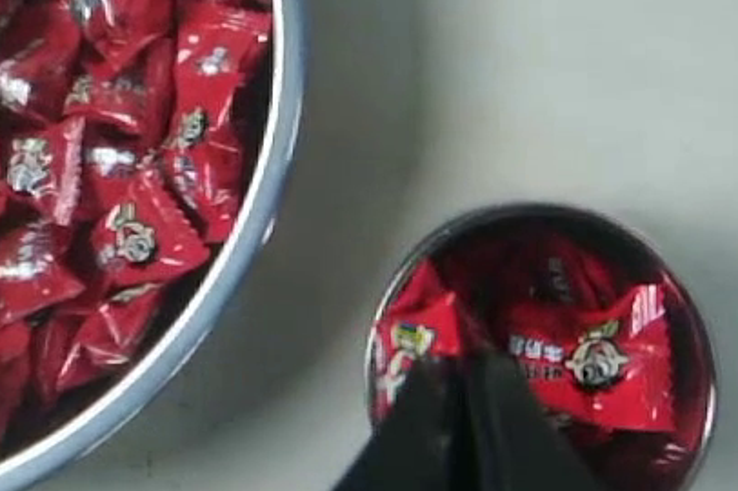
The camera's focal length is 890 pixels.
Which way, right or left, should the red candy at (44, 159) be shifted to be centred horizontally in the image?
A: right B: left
A
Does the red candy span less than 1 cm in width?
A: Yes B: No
B
